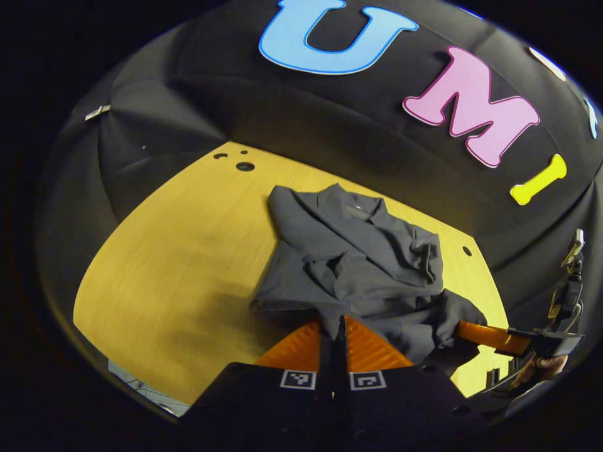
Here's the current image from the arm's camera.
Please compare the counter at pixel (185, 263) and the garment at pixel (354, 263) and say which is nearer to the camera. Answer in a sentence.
In the depth comparison of the counter at pixel (185, 263) and the garment at pixel (354, 263), the closer one is the counter.

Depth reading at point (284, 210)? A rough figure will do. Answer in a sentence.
Point (284, 210) sits 41cm from the camera.

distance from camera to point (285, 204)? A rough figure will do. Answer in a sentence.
From where the picture was taken, point (285, 204) is about 41cm away.

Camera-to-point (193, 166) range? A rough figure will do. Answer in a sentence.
Point (193, 166) has a depth from the camera of 49cm.

